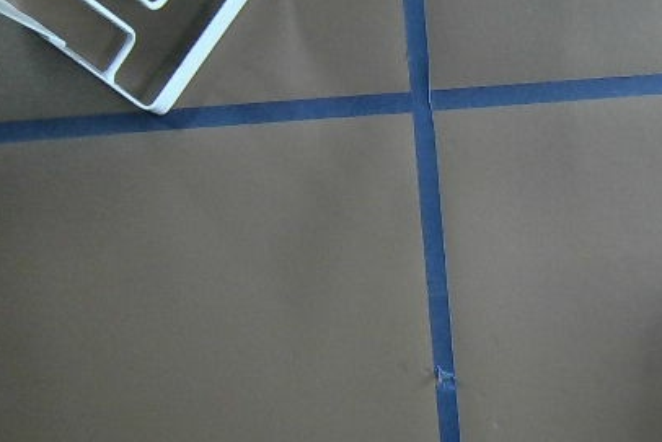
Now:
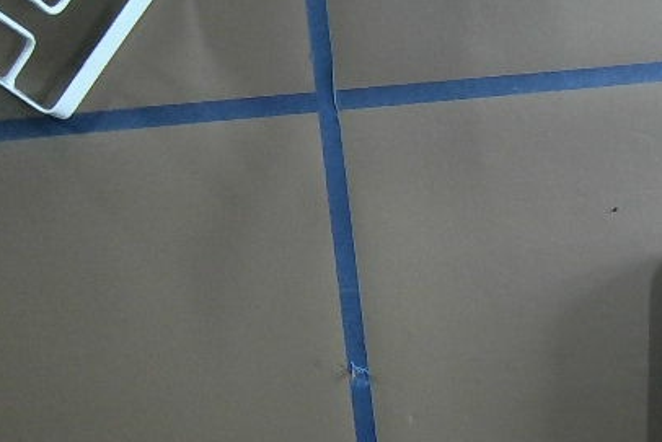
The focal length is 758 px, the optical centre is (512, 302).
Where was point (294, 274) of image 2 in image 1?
[384, 277]
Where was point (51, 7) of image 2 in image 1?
[152, 2]
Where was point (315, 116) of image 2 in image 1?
[409, 116]
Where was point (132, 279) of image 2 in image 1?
[225, 277]
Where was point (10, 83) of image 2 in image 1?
[110, 79]
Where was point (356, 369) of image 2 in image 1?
[442, 373]
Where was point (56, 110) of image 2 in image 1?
[154, 106]
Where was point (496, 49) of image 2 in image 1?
[596, 50]
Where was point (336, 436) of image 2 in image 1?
[421, 440]
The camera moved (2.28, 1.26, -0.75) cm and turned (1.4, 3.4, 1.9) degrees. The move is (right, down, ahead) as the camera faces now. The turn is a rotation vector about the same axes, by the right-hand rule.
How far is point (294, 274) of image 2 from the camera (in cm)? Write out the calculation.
Same point in image 1: (384, 277)
Lens distortion: small
Without the rotation = (384, 277) rotated by (-1.4, -3.4, -1.9) degrees = (337, 300)
Disparity in x = 337 - 294 = 43 px
Pixels from centre = 337 - 512 = -175 px
Depth = (focal length · move right - pixels from centre · move ahead) / disparity = (758 · 2.28 - (-175) · (-0.75)) / 43 = (1728.24 - 131.25) / 43 = 1596.99 / 43 = 37.1 cm
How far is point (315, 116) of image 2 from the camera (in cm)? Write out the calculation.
Same point in image 1: (409, 116)
Lens distortion: small
Without the rotation = (409, 116) rotated by (-1.4, -3.4, -1.9) degrees = (358, 138)
Disparity in x = 358 - 315 = 43 px
Pixels from centre = 358 - 512 = -154 px
Depth = (focal length · move right - pixels from centre · move ahead) / disparity = (758 · 2.28 - (-154) · (-0.75)) / 43 = (1728.24 - 115.5) / 43 = 1612.74 / 43 = 37.5 cm
